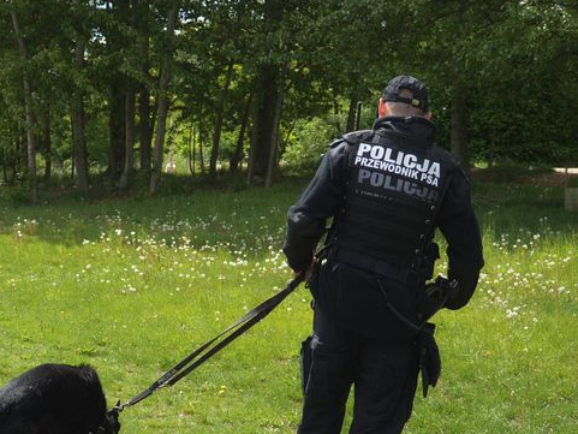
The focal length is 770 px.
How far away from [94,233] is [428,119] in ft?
42.8

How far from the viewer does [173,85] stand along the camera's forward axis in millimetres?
22403

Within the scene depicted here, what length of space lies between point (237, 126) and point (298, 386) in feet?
80.6

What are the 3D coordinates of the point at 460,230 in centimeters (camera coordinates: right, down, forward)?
(97, 9, 465)

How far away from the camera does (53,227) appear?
697 inches

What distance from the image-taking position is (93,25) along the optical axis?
23.1 m

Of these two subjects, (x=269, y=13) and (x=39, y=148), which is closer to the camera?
(x=269, y=13)

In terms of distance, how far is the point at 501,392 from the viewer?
8.05 meters

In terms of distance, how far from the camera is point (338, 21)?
728 inches

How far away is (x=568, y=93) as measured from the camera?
80.0ft

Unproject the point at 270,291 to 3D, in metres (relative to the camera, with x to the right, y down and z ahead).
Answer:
(-0.29, 1.12, 11.48)

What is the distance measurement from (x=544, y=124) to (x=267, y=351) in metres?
20.5

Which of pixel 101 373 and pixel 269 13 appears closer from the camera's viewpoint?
pixel 101 373

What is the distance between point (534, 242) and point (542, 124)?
13.8 meters

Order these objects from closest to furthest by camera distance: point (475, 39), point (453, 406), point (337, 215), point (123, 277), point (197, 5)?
point (337, 215) < point (453, 406) < point (123, 277) < point (475, 39) < point (197, 5)

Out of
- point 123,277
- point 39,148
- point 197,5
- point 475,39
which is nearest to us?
point 123,277

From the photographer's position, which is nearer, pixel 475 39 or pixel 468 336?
pixel 468 336

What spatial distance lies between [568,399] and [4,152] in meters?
27.6

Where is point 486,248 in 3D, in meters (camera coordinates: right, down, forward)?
(3.41, 0.59, 14.30)

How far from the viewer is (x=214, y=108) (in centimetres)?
2775

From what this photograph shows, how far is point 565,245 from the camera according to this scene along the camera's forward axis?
13.9m

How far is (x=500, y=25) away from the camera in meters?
16.3

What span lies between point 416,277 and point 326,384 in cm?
84
